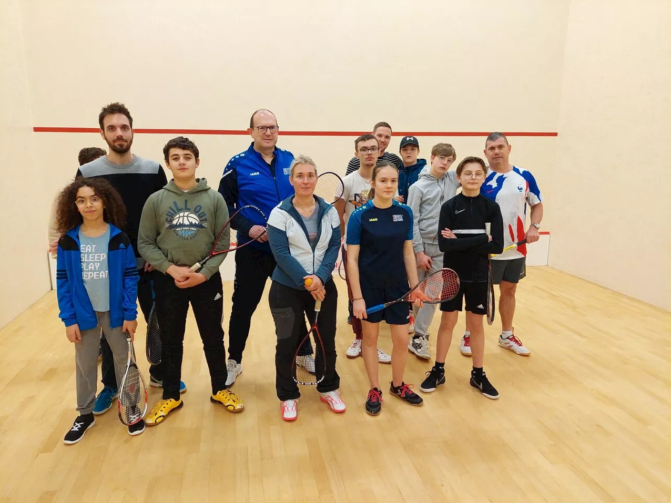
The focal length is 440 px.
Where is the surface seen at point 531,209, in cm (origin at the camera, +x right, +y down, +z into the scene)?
(130, -28, 295)

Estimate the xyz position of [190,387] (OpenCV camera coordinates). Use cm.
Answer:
(-81, 76, 249)

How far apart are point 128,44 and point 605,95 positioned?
4.63 meters

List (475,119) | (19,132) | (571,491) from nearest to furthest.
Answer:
(571,491), (19,132), (475,119)

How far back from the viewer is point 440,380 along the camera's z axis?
247cm

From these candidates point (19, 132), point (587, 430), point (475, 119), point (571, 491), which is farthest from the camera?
point (475, 119)

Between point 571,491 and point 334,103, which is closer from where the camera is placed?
point 571,491

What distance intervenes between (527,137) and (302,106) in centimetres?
257

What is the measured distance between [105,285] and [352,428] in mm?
1283

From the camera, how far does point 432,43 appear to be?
4679 millimetres

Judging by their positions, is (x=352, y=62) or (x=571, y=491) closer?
(x=571, y=491)

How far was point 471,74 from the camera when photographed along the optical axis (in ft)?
15.8

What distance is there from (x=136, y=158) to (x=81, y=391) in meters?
1.13

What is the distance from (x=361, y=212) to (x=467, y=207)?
1.87ft

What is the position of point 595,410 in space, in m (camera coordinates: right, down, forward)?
(1.32, 0.81, 2.26)

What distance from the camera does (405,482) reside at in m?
1.73

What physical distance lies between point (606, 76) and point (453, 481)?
14.1 ft

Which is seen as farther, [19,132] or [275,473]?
[19,132]

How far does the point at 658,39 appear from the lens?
3.78 m

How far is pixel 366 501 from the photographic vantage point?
1637 millimetres

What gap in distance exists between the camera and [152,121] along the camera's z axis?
14.4ft

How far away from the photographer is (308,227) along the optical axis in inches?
80.2

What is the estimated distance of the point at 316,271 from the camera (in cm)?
204
